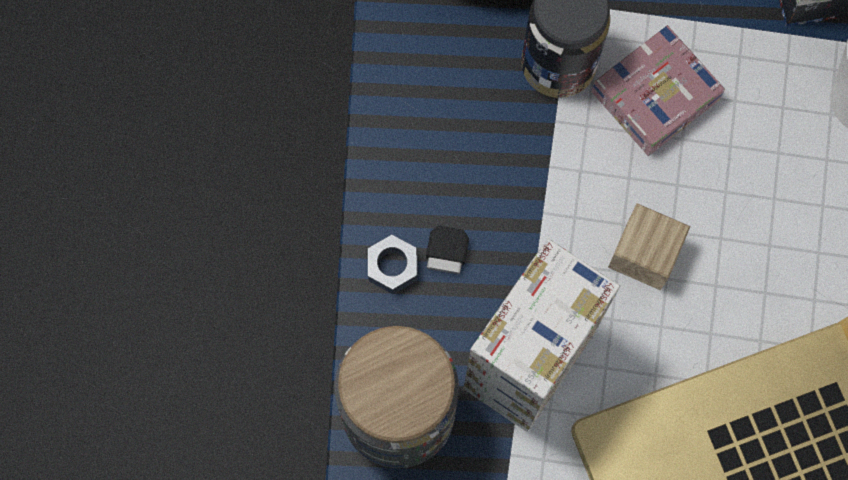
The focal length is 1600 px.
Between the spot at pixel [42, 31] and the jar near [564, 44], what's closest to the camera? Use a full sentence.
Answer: For the spot at pixel [42, 31] versus the jar near [564, 44], closer to the camera is the jar near [564, 44].
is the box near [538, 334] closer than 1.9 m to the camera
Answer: yes
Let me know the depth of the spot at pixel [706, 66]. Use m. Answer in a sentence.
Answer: The distance from the camera to the spot at pixel [706, 66] comes out to 1.34 m.
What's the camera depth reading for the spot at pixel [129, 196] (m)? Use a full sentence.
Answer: Looking through the camera, the spot at pixel [129, 196] is about 1.94 m away.
